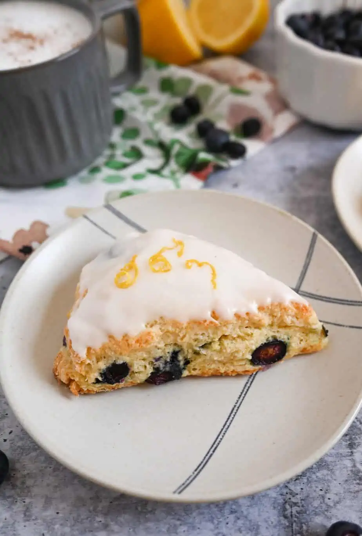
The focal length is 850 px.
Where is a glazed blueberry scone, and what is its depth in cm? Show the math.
Position in the image: (177, 317)
Endpoints: (68, 322), (312, 311)
Apparent size = √((312 - 68)² + (322 - 311)²) = 244 px
True size ≈ 10.0 cm
Distance from the camera = focal length × true size / apparent size = 850 × 10.0 / 244 = 34.8 cm
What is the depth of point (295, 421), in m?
0.33
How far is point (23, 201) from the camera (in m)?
0.44
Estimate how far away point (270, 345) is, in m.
0.35
